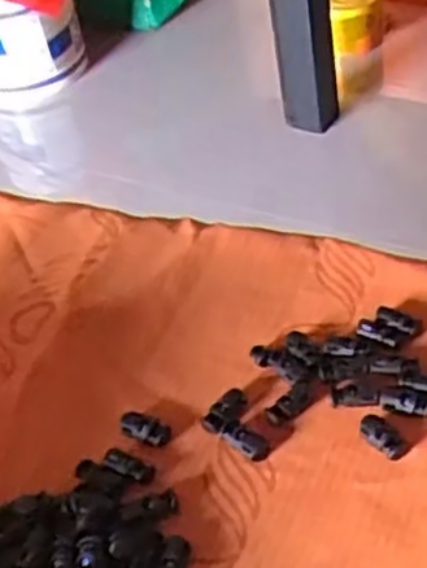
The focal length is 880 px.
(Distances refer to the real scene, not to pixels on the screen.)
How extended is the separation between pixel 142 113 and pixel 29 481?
124.2 centimetres

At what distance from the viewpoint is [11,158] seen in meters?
1.878

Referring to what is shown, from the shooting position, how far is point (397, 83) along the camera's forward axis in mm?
1870

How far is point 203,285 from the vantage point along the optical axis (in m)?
0.567

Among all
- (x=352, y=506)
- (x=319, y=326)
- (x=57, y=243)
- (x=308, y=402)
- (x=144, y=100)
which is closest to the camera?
(x=352, y=506)

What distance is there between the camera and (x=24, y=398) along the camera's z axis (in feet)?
1.680

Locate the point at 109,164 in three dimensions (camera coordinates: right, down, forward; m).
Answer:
(-0.179, -0.209, 1.588)

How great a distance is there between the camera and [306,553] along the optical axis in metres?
0.414

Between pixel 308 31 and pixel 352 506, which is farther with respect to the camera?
pixel 308 31

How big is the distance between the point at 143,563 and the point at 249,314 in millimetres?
184

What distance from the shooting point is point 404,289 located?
0.527 m

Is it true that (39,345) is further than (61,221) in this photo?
No

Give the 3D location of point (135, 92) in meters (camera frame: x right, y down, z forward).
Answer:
(-0.141, -0.353, 1.681)

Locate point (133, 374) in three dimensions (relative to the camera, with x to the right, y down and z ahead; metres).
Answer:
(-0.046, 0.052, 0.516)

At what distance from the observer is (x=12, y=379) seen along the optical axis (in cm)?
52.9

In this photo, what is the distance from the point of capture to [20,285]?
58.8 cm

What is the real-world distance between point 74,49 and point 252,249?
121.9 centimetres

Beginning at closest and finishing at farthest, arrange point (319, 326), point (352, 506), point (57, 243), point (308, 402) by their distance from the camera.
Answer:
point (352, 506), point (308, 402), point (319, 326), point (57, 243)

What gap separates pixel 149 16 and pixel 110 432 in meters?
1.540

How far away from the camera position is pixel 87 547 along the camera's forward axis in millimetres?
414

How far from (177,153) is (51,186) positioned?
42.7 centimetres

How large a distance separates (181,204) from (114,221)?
996mm
